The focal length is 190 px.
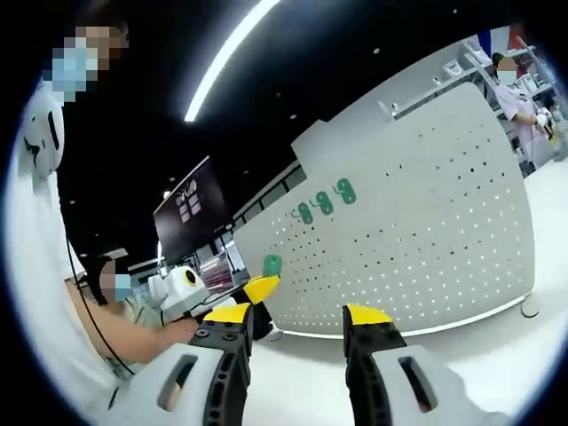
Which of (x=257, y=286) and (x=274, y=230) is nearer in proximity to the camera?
(x=257, y=286)

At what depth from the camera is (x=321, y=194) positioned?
13.53 inches

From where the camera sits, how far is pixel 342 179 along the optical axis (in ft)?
1.020

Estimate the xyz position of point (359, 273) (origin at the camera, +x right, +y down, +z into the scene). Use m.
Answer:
(0.122, 0.104, 0.326)

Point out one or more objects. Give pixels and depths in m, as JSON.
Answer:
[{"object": "held hook", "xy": [272, 264], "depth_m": 0.243}]

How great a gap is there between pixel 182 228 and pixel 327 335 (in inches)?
31.95

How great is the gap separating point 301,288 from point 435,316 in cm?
31.3

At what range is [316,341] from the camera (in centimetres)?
42.0

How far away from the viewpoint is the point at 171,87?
1.263 m

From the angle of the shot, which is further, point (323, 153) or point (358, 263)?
point (323, 153)

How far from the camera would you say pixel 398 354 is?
4.7cm

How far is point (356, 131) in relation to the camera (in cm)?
255.8

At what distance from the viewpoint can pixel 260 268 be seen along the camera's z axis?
53.0 cm

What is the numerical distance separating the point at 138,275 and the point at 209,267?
5554 millimetres

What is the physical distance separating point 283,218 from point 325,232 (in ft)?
0.354

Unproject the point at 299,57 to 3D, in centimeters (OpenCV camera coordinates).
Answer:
(5.5, -184.6, 156.8)

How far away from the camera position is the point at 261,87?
187.6 centimetres

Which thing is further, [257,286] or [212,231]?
[212,231]
